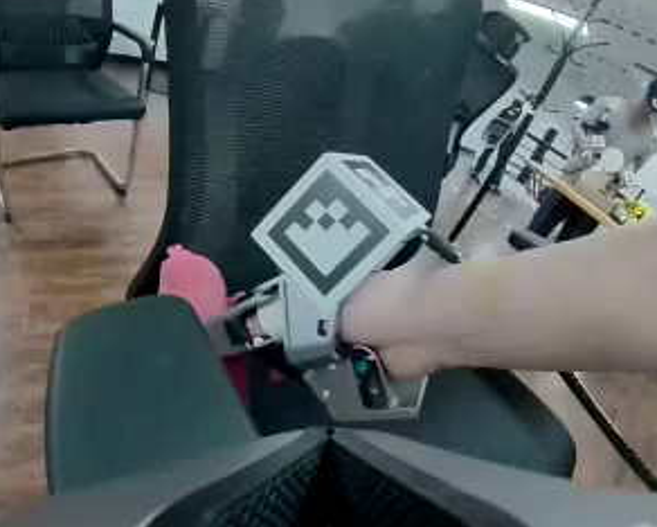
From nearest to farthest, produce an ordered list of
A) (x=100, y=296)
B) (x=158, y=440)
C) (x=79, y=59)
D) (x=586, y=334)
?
(x=158, y=440) < (x=586, y=334) < (x=100, y=296) < (x=79, y=59)

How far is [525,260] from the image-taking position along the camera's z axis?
0.173 m

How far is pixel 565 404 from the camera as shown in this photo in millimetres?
1372

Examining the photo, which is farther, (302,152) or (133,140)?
(133,140)

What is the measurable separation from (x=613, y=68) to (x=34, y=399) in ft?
20.237

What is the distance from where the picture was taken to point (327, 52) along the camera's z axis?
0.336 m

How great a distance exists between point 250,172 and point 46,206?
1.201 metres

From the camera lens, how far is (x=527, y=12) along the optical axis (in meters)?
3.368

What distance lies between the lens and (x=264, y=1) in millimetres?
278

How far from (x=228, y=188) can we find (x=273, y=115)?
0.086 metres

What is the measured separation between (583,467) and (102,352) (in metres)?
1.741

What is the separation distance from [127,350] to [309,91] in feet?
1.021

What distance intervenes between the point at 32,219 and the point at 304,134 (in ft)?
3.876

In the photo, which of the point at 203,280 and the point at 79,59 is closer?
the point at 203,280

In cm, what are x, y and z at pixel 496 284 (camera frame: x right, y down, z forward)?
(9.0, 1.1, 17.2)

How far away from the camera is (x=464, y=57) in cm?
47.7

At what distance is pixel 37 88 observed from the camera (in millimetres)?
803

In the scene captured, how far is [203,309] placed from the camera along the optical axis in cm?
25.7

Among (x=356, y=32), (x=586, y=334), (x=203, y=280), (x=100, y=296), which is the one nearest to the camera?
(x=586, y=334)

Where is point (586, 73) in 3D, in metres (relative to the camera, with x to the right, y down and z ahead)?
(3.640, -2.709, 3.823)

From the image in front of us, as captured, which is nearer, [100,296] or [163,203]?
[100,296]

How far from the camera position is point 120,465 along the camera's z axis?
0.098 meters

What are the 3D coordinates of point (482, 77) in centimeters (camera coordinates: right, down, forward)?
(65.7, -79.5, 129.0)
